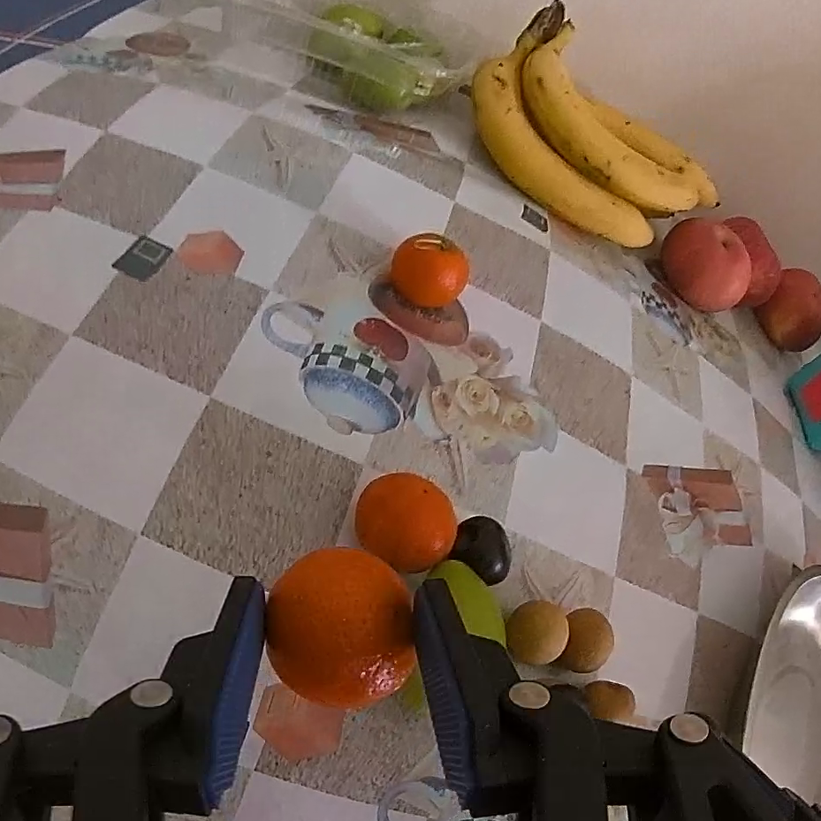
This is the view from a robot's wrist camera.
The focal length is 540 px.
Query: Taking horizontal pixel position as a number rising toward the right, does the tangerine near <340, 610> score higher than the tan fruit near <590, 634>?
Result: no
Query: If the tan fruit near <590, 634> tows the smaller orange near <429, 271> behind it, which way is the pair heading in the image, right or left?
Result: right
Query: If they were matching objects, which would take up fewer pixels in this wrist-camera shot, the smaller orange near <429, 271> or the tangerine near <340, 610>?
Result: the smaller orange
